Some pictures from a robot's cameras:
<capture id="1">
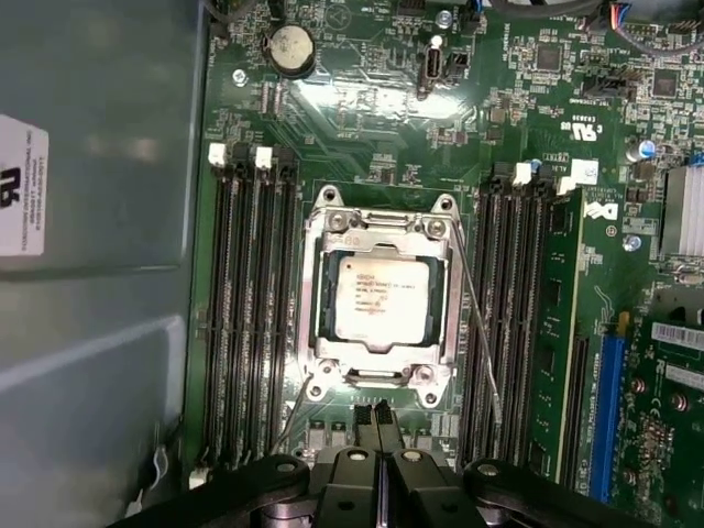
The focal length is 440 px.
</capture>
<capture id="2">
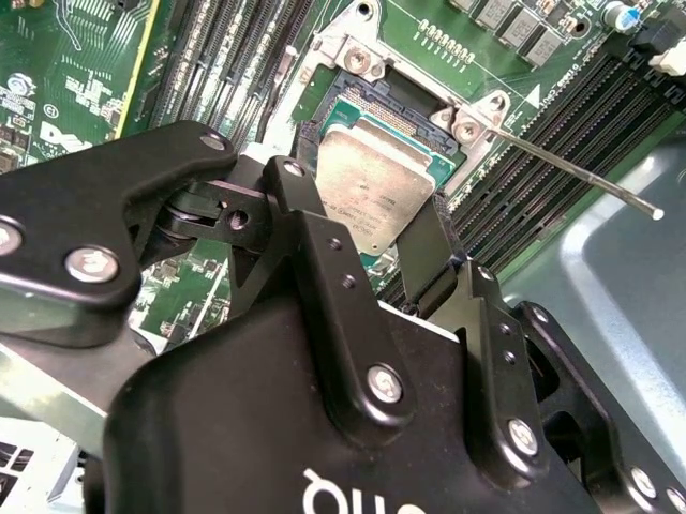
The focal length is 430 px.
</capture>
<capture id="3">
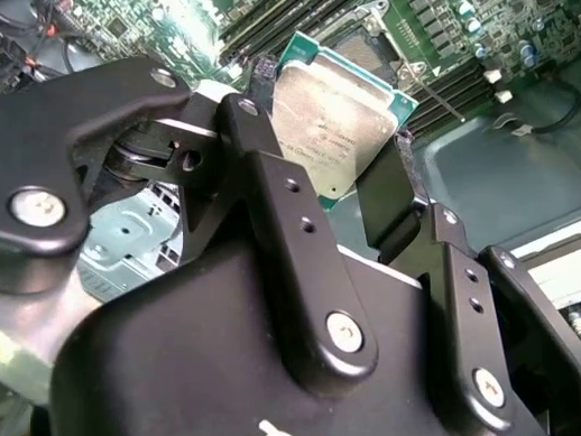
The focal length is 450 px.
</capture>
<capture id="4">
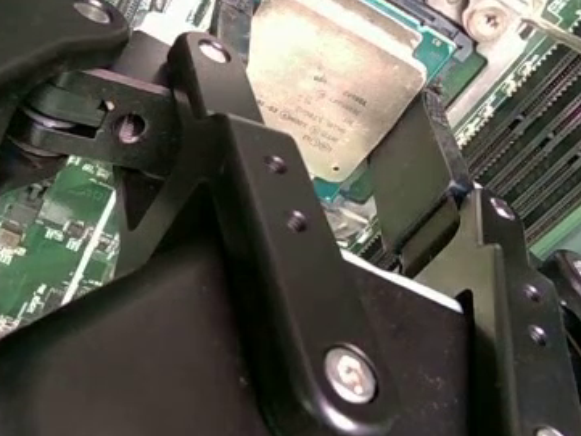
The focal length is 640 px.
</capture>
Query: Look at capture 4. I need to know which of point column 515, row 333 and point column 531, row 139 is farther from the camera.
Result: I'd go with point column 531, row 139.
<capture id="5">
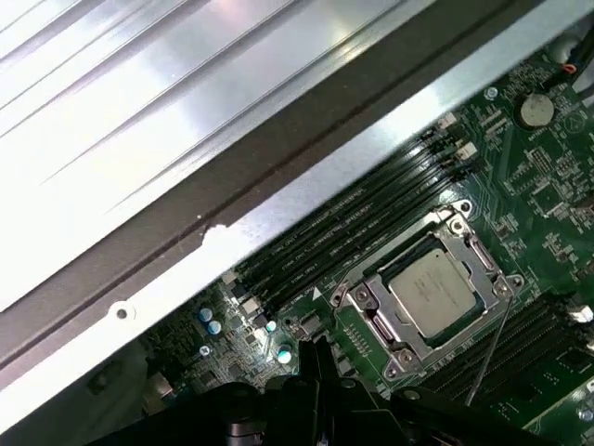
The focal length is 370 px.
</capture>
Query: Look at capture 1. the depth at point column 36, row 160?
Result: Depth: 10.2 centimetres.
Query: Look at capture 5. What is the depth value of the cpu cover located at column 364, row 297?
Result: The camera is 21.3 centimetres from the cpu cover located at column 364, row 297.
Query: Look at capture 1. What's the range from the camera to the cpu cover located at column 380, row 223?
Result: It's 20.2 centimetres away.
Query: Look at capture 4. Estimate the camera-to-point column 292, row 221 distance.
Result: It's 8.4 centimetres away.
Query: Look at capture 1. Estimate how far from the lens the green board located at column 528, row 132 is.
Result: I'd estimate 20.9 centimetres.
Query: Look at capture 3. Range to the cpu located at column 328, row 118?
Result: Estimated at 14.4 centimetres.
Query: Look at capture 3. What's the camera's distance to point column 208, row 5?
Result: 30.5 centimetres or so.
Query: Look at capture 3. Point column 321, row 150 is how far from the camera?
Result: Its depth is about 15.2 centimetres.
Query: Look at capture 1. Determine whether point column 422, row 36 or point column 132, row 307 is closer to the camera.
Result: Point column 132, row 307 is nearer.
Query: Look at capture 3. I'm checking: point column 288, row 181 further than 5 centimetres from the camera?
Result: yes
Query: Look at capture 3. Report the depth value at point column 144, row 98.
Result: Depth: 9.4 centimetres.
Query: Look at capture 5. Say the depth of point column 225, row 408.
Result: I'd say 10.1 centimetres.
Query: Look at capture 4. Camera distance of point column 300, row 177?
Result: The depth is 9.1 centimetres.
